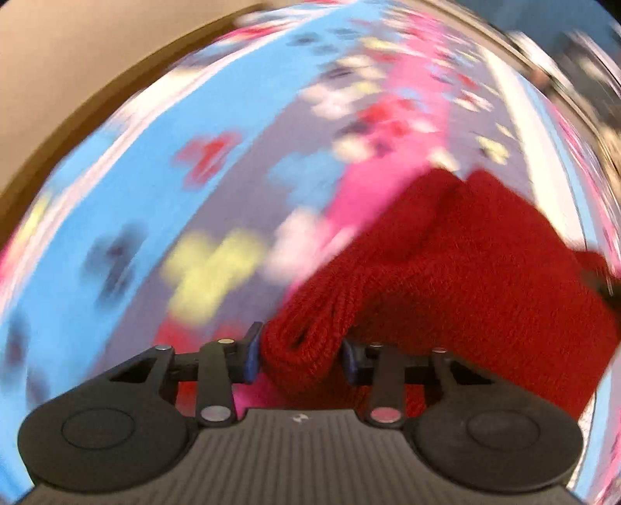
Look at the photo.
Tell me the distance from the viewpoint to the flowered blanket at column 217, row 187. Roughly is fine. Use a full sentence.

The camera is separated from the flowered blanket at column 217, row 187 by 9 inches.

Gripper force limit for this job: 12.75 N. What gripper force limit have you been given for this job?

The gripper force limit is 12.75 N.

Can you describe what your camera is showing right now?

My black gripper has hold of some dark red knitted fabric above a colourful striped cloth with a flower pattern.

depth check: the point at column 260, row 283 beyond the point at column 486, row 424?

yes

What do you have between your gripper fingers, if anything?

Dark red knitted fabric

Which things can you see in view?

I can see a red knitted item, a striped flowery cloth, the black gripper and some blurry items at the upper right.

